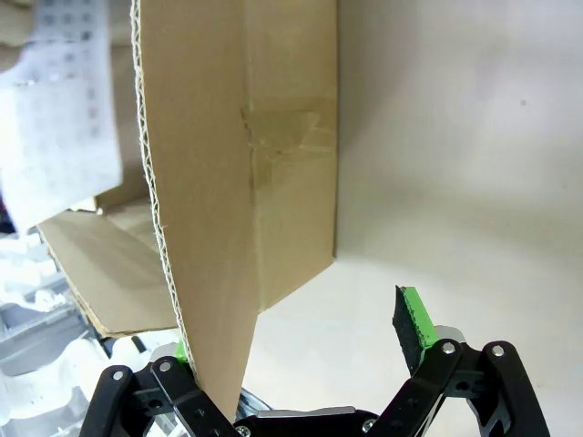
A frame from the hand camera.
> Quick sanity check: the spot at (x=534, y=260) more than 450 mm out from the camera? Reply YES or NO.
NO.
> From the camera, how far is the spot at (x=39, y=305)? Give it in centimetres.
200.2 cm.
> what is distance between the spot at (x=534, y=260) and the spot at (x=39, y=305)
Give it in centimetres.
285.8 cm.
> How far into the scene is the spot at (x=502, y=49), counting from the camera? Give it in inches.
6.5 in.
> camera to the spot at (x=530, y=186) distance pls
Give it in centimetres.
18.2 cm.
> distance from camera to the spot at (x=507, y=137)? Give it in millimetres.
184 mm.
